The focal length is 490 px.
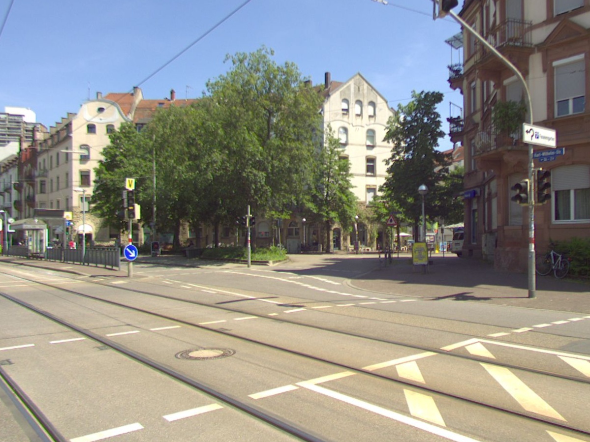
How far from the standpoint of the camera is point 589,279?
1405 cm

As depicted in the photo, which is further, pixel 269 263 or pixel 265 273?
pixel 269 263

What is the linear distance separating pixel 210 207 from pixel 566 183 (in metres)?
25.7

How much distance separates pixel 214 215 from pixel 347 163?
18624 mm

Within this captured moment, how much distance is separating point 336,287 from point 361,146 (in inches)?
1709

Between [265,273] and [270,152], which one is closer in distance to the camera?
[265,273]

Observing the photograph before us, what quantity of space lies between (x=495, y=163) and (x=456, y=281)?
5.90 metres

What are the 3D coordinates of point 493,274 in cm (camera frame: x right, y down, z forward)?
(770, 202, 1845)

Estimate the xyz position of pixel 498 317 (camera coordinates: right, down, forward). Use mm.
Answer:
(3909, 1804, 9148)

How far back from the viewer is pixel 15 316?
10.4 m

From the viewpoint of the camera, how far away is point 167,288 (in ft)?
52.3

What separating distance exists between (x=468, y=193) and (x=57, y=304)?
965 inches

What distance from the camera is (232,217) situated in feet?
122

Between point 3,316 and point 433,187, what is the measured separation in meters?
19.4

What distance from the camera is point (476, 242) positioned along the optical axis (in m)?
31.1

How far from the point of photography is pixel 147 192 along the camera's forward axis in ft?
124

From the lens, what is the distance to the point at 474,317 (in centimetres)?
924

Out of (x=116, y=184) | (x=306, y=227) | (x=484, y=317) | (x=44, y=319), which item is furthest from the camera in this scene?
(x=306, y=227)

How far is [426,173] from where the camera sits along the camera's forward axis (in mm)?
23521

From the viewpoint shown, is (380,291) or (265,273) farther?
(265,273)

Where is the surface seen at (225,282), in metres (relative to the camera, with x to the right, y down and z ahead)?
(-2.50, 2.20, 18.00)

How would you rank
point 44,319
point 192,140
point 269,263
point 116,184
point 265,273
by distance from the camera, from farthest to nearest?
point 116,184 > point 192,140 > point 269,263 > point 265,273 > point 44,319

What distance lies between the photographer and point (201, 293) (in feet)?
46.1
